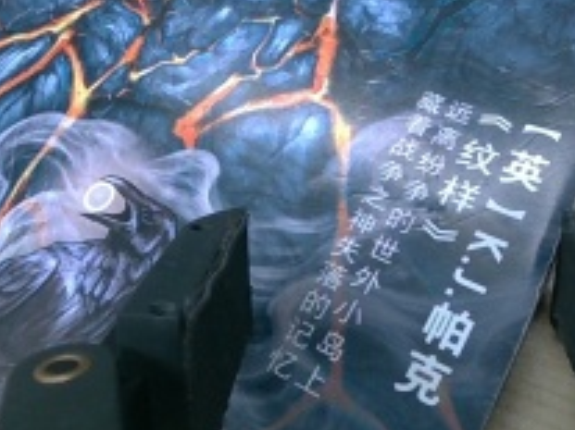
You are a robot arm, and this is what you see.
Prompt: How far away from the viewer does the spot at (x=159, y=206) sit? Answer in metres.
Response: 0.129 m

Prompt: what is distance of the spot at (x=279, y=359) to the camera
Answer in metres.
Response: 0.093 m

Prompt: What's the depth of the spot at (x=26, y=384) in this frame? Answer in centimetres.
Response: 6.6 cm

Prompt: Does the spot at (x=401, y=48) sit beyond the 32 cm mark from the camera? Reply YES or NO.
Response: NO

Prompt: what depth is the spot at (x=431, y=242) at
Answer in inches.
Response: 3.7 in

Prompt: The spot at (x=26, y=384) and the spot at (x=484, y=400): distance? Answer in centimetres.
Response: 6.6 cm

